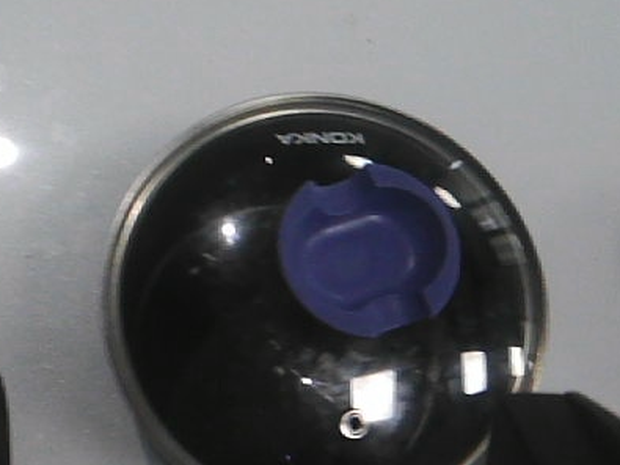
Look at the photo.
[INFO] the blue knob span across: 2.4 inches
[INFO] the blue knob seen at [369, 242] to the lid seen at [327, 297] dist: 1.0 inches
